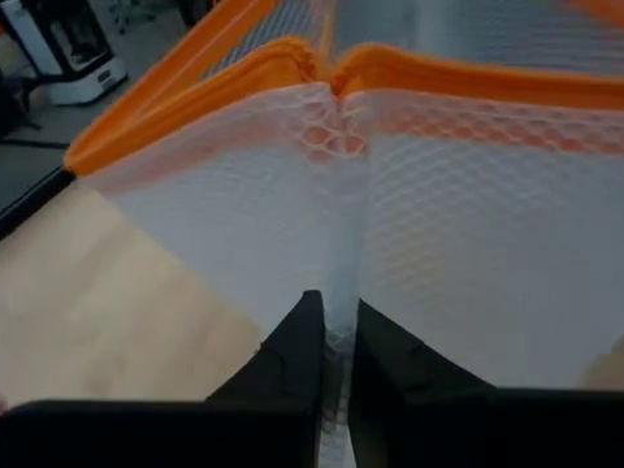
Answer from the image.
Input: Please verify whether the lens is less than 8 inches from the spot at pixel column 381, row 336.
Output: yep
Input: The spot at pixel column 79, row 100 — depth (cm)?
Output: 316.3 centimetres
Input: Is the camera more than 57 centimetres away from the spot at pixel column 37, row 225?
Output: nope
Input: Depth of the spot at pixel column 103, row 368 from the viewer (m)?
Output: 0.285 metres
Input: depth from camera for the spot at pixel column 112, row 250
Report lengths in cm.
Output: 38.1 centimetres
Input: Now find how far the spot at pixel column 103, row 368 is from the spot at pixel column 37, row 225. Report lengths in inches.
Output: 9.5 inches
